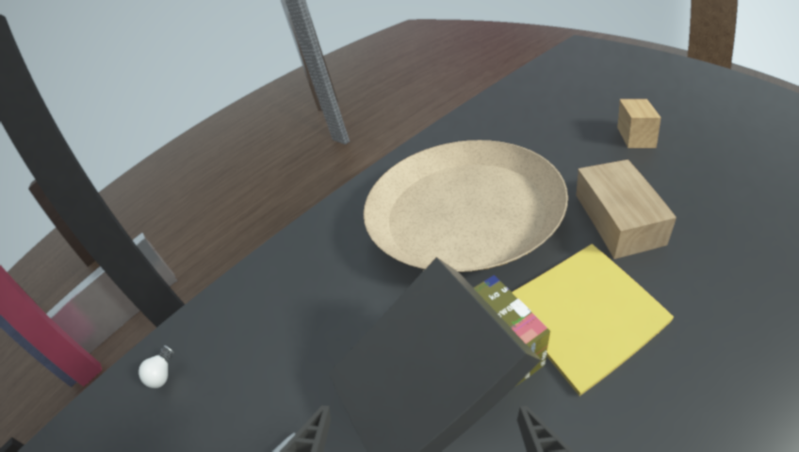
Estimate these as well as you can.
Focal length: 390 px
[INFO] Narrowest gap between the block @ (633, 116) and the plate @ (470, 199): 12cm
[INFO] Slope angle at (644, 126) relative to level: 90°
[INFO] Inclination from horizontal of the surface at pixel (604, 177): 0°
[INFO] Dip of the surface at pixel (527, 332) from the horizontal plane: 0°
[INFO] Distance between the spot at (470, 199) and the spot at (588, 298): 15cm
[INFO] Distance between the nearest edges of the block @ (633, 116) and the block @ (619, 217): 8cm
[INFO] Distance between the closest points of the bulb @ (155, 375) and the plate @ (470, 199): 21cm
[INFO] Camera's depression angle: 40°
